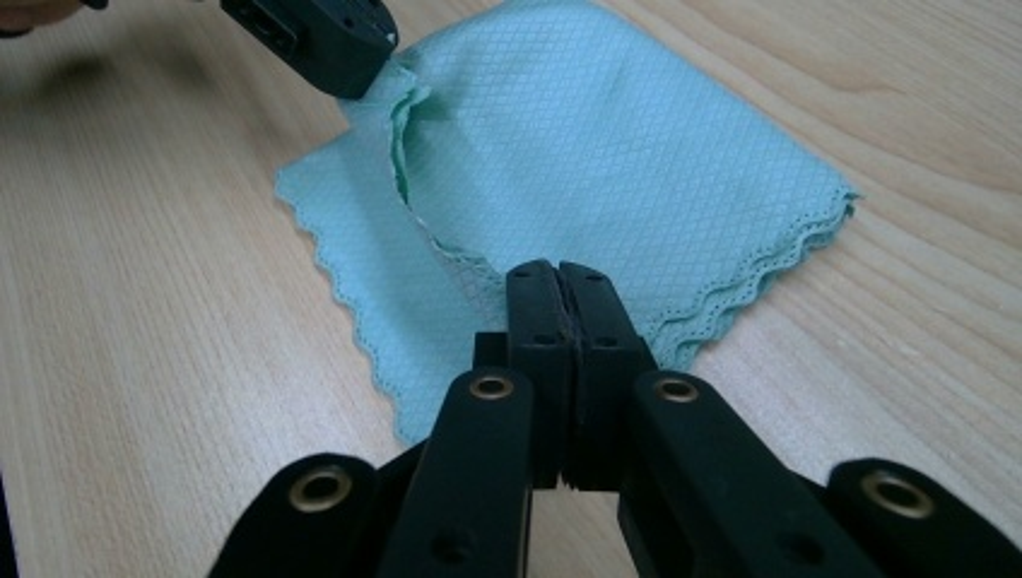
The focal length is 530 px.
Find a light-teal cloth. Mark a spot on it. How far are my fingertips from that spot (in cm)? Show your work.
Where the fingertips would meet: pixel (551, 319), depth: about 11.2 cm
Light-teal cloth: pixel (543, 143), depth: about 14.9 cm
Forward = object depth - fingertip depth = 14.9 - 11.2 = 3.7 cm
Right of the fingertips: about 0.1 cm
Down from the fingertips: about -4.8 cm
Total distance = sqrt(forward^2 + right^2 + down^2) = sqrt(3.7^2 + 0.1^2 + (-4.8)^2) = 6.1 cm
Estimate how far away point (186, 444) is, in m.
0.13
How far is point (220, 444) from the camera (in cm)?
13.0
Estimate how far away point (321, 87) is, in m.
0.14
